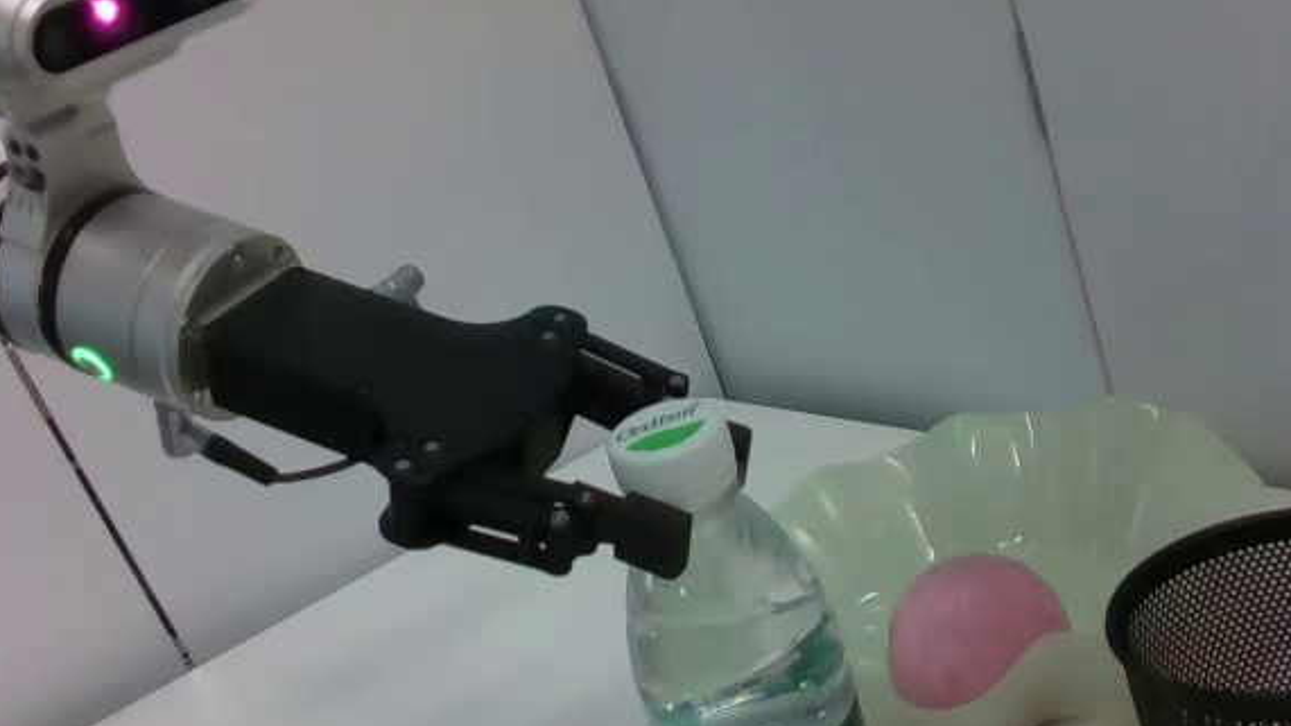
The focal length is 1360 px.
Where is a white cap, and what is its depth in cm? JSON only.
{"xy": [670, 453], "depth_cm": 35.7}
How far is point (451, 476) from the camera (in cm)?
34.8
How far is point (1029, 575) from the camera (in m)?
0.48
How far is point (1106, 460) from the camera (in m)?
0.57
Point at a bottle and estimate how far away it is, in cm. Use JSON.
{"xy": [735, 652], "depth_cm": 37.2}
